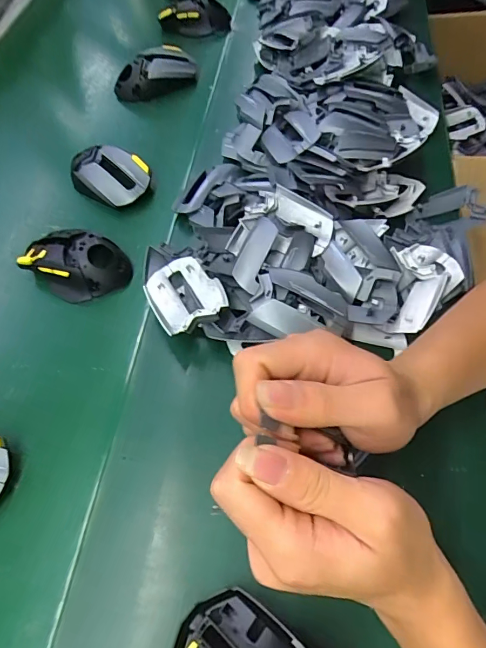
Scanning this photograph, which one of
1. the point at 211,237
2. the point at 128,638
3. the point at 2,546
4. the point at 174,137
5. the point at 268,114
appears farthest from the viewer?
the point at 174,137

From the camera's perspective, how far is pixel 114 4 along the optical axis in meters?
1.31

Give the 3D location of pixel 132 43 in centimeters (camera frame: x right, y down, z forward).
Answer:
(-37.1, -93.7, 142.7)

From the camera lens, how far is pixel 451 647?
7.60 inches

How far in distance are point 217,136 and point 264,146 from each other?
0.09m

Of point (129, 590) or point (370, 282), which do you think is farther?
point (370, 282)

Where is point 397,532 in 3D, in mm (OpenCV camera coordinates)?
(65, 87, 179)

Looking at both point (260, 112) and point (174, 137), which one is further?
point (174, 137)

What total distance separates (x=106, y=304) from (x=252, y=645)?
0.30m

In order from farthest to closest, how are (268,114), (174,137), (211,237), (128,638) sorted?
(174,137) > (268,114) > (211,237) > (128,638)

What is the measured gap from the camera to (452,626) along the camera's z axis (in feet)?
0.64

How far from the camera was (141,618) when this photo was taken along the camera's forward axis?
282 millimetres

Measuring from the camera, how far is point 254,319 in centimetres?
35.3

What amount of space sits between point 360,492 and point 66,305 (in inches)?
13.51

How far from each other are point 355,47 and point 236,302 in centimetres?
39.9

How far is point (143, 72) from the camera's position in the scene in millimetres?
581

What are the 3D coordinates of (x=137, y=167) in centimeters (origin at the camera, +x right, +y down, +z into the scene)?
(-12.0, -17.7, 48.4)

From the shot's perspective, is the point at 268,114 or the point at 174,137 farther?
the point at 174,137

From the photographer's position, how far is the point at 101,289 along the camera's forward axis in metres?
0.42

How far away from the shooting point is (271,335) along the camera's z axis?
35.2 cm

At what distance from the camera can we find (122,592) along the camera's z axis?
29.0cm

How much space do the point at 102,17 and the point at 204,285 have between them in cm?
142.5

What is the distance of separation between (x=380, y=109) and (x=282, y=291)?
0.907ft
